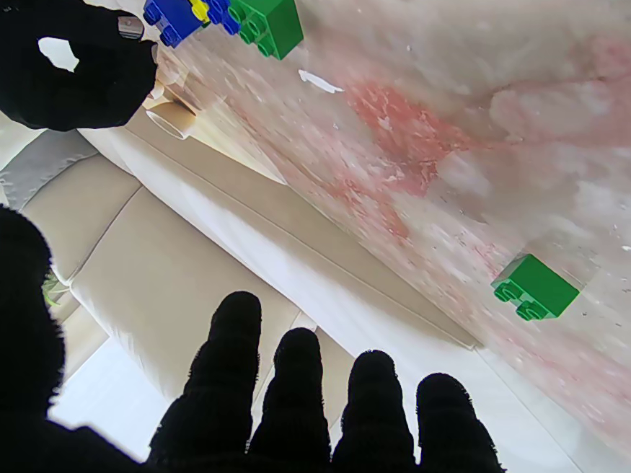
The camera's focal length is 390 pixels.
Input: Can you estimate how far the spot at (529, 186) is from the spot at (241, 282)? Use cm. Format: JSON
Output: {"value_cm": 44.9}
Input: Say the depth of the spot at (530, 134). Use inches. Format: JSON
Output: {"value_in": 6.4}
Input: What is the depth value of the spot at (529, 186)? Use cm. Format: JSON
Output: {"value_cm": 18.8}
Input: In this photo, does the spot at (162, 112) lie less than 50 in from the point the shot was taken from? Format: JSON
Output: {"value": true}
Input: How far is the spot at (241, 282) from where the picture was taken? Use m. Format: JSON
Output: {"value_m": 0.577}
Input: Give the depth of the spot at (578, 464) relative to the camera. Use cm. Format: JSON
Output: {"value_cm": 44.6}
